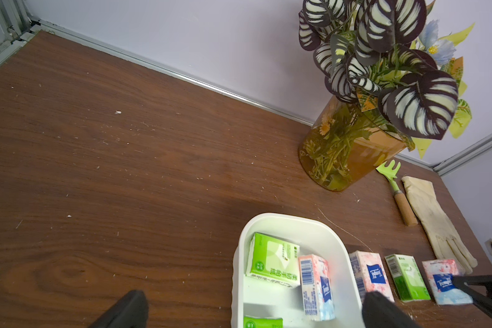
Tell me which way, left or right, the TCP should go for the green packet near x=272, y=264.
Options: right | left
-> right
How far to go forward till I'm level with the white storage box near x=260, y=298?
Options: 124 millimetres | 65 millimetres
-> 124 millimetres
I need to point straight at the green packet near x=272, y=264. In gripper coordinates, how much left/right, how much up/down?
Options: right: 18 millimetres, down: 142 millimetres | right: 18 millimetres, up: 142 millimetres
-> right: 18 millimetres, down: 142 millimetres
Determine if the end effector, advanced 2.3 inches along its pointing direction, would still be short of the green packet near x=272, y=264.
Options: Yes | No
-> Yes
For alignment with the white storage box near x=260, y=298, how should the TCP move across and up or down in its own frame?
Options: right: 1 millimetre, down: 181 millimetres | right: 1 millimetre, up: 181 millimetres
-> right: 1 millimetre, down: 181 millimetres
